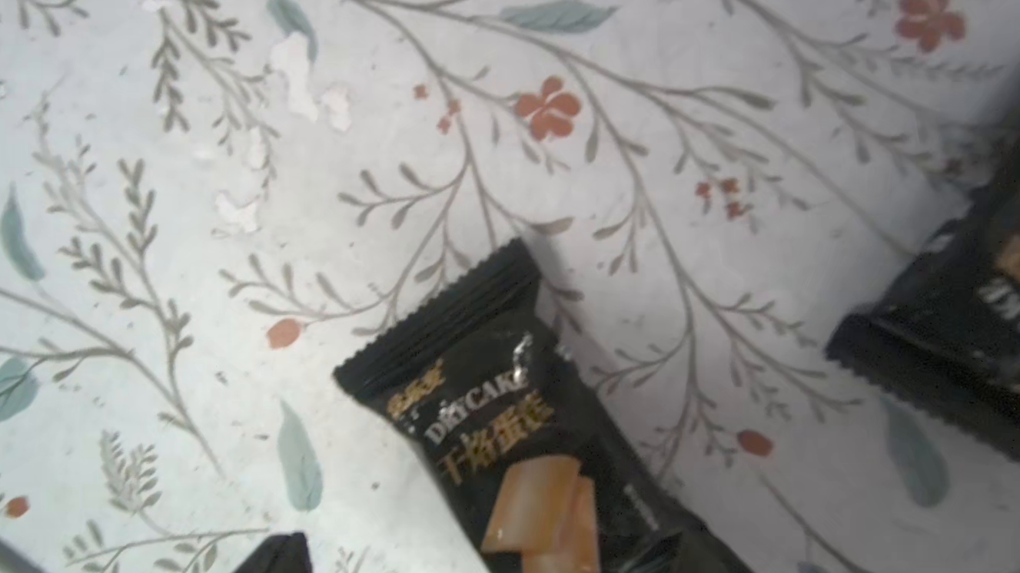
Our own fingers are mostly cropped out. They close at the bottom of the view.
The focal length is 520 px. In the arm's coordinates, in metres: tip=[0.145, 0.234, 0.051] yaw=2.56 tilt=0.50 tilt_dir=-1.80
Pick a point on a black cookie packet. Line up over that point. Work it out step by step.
Black cookie packet: pixel (571, 522)
Going straight down, the gripper lands at: (511, 514)
Gap right in the picture ~ 0.014 m
Gap up in the picture ~ -0.001 m
Picture right, in the arm's axes = (cos(yaw), sin(yaw)) = (cos(2.56), sin(2.56)) = (-0.836, 0.549)
Picture up, in the arm's axes = (-sin(yaw), cos(yaw)) = (-0.549, -0.836)
Move = gap right * picture right + gap up * picture up = 0.014 * (-0.836, 0.549) + (-0.001) * (-0.549, -0.836) = (-0.011, 0.009) m
New position = tip + move = (0.145, 0.234) + (-0.011, 0.009) = (0.134, 0.243) m
Distance to move = sqrt((-0.011)**2 + 0.009**2) = 0.014 m
Lined up already (within 0.02 m)? 0.014 < 0.02, so yes
